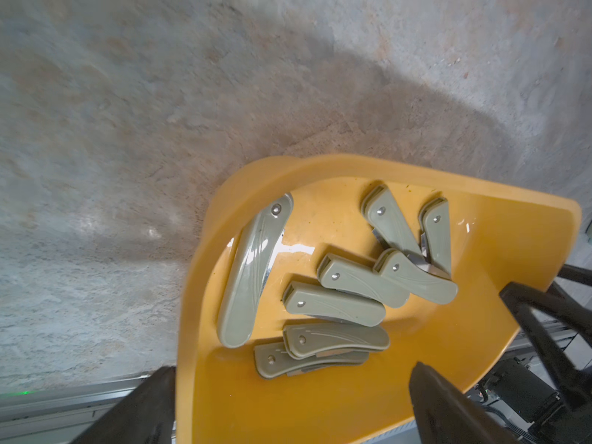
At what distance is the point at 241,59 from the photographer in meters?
0.110

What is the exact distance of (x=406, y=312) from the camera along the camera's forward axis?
0.219 meters

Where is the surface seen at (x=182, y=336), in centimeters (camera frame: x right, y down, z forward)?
(-3.3, 3.1, 7.2)

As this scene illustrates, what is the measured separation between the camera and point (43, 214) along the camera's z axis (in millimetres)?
102

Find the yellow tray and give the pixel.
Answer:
(374, 161)

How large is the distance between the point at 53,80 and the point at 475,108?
226 mm

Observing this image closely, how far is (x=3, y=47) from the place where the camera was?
0.083 m

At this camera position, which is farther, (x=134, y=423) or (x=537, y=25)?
(x=537, y=25)

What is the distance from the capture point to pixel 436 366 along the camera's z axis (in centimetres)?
20.3

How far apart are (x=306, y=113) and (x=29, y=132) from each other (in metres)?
0.111

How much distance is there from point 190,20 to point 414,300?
23.1 cm

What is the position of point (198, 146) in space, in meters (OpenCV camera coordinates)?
(-0.045, -0.032, 0.116)

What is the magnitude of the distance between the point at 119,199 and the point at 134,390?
74 millimetres

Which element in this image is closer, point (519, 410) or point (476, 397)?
point (519, 410)

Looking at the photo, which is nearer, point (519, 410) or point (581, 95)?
point (581, 95)

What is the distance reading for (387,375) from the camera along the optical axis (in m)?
0.193

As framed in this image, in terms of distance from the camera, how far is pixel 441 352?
8.28 inches

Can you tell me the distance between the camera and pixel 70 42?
89 millimetres
